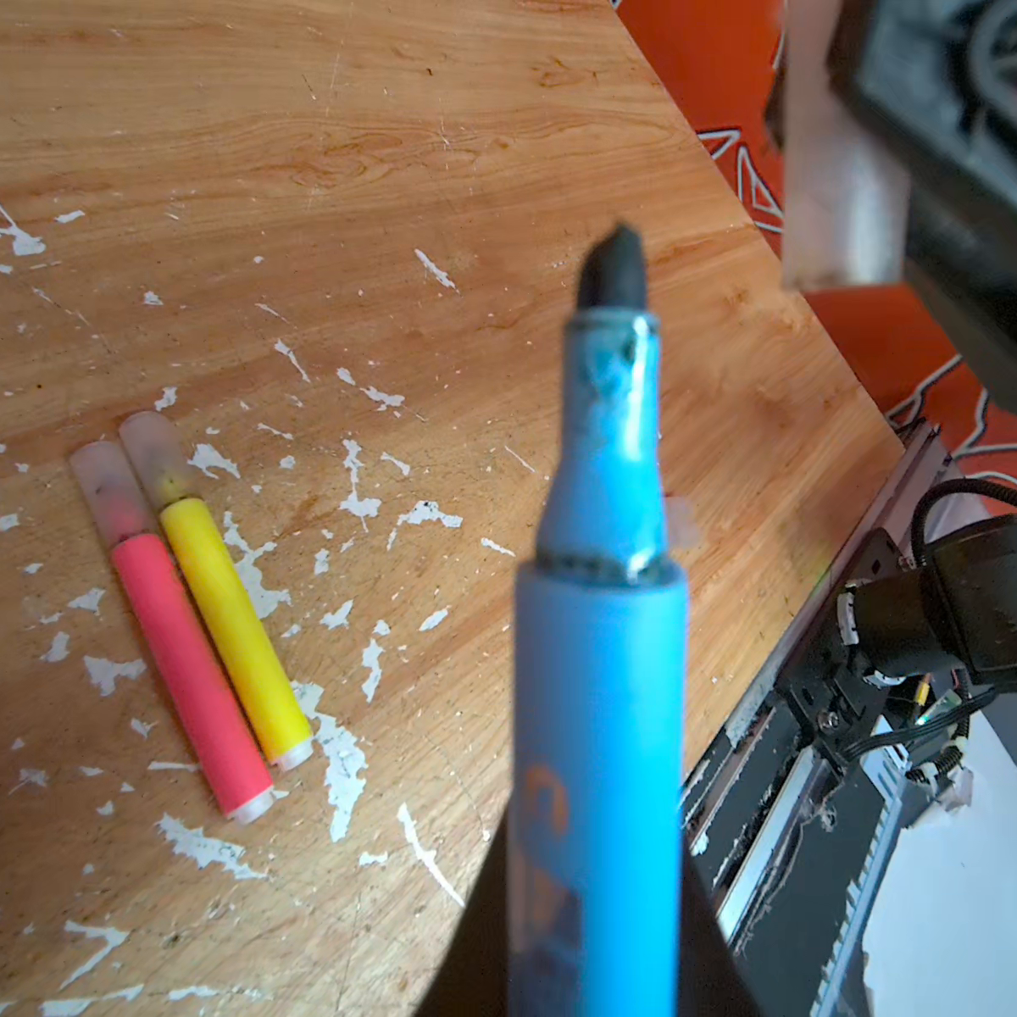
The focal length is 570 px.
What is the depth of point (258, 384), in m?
0.252
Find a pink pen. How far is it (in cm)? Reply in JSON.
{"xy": [185, 662], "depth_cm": 19.3}
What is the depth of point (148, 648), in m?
0.199
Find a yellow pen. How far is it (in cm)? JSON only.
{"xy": [151, 439], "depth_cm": 21.4}
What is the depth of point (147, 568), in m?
0.197
